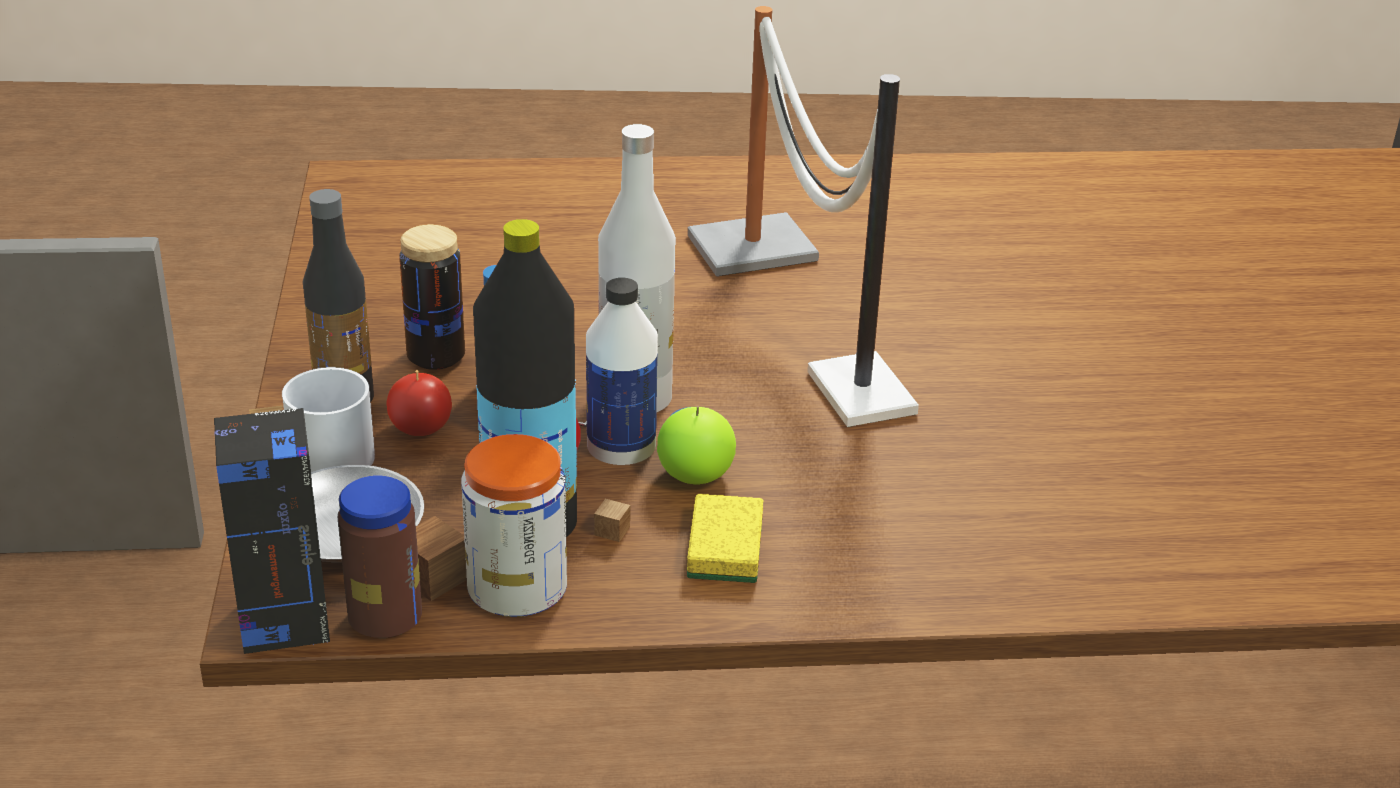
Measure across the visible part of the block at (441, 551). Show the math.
Actual size ~ 6.6 cm
Endpoints: (439, 519), (444, 592)
Size in pixels = sqrt((444 - 439)**2 + (592 - 519)**2) = 73 px
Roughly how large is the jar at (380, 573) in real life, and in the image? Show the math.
Actual size ~ 14.2 cm
Endpoints: (372, 476), (386, 637)
Size in pixels = sqrt((386 - 372)**2 + (637 - 476)**2) = 162 px
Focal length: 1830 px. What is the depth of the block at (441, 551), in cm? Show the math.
Distance from the camera = focal length * actual size / size in pixels = 1830 * 6.6 / 73 = 165.5 cm
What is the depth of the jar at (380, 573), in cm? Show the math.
Distance from the camera = focal length * actual size / size in pixels = 1830 * 14.2 / 162 = 160.4 cm
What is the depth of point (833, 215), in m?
2.244
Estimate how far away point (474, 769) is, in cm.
267.5
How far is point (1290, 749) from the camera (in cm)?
275.4
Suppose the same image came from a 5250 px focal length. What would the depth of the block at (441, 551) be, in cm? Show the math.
Distance from the camera = focal length * actual size / size in pixels = 5250 * 6.6 / 73 = 474.7 cm
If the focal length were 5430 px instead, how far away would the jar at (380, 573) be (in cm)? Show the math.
Distance from the camera = focal length * actual size / size in pixels = 5430 * 14.2 / 162 = 476.0 cm
